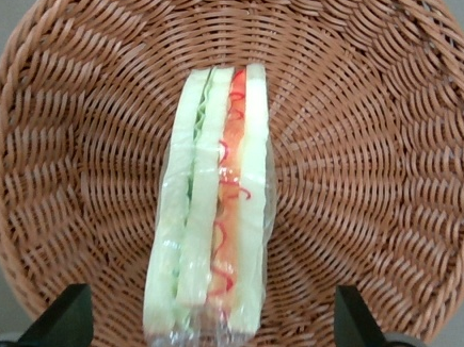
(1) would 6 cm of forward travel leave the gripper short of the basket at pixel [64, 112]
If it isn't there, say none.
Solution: yes
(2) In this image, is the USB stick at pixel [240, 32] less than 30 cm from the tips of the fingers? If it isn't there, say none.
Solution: none
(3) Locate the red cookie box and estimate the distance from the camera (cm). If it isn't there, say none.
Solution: none
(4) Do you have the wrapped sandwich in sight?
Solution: yes
